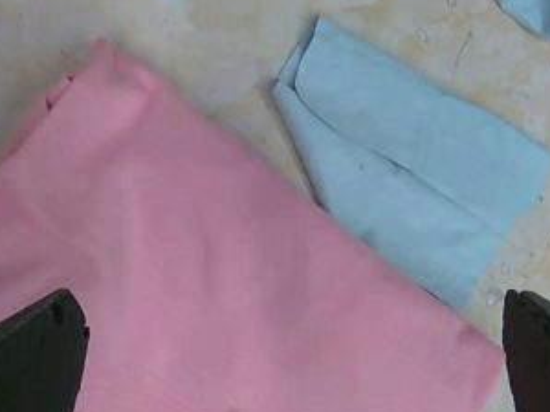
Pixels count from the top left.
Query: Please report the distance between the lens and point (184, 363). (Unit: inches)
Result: About 11.1 in.
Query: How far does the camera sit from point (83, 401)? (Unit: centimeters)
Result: About 27.4 cm.
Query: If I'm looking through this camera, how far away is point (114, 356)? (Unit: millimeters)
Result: About 275 mm.
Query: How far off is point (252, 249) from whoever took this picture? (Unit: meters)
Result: About 0.285 m.
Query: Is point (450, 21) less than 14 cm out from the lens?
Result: No.
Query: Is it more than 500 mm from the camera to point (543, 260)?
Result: No.
